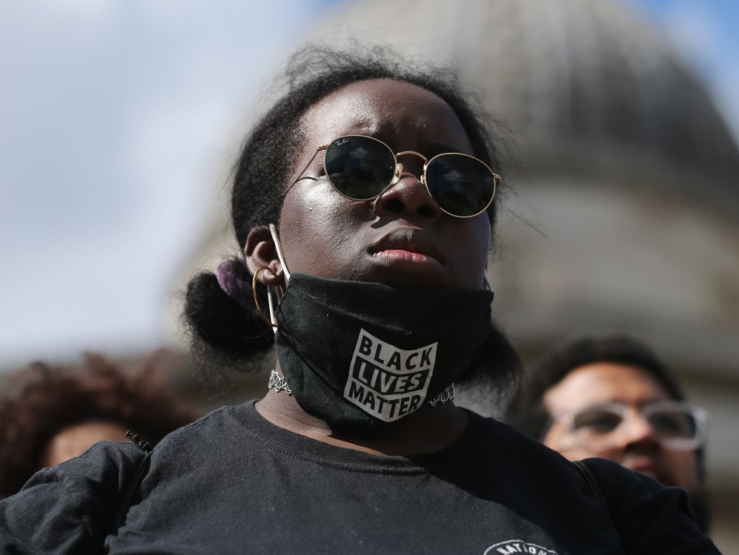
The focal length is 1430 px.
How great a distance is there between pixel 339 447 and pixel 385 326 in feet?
0.65

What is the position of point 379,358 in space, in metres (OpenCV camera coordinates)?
(0.01, 0.12, 2.19)

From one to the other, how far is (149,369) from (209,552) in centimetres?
235

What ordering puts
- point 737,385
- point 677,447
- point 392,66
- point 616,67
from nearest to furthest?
1. point 392,66
2. point 677,447
3. point 737,385
4. point 616,67

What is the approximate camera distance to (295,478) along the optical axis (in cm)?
212

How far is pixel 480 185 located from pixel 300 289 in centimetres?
34

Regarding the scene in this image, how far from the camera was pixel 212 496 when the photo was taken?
210 cm

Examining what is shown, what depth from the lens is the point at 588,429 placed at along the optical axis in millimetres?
4198

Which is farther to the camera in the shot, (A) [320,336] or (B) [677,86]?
(B) [677,86]

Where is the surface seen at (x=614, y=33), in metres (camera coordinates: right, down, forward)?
(5.86, -5.83, 34.24)

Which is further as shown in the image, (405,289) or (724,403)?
(724,403)

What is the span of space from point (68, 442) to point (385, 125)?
5.89 ft

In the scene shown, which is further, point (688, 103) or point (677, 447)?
point (688, 103)

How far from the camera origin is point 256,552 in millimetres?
1987

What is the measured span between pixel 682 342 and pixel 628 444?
52.8 ft

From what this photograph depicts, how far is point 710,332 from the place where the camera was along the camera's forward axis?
2090 cm

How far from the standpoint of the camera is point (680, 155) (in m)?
32.7

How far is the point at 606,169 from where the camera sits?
30475 millimetres

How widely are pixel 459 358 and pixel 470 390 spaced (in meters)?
0.57

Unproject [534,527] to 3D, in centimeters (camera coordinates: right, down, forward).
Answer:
(24, 37, 210)

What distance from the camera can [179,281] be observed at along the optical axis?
3.21 m

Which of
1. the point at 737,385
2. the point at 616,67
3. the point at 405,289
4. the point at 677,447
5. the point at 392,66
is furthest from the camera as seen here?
the point at 616,67

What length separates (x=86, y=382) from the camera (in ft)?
13.2
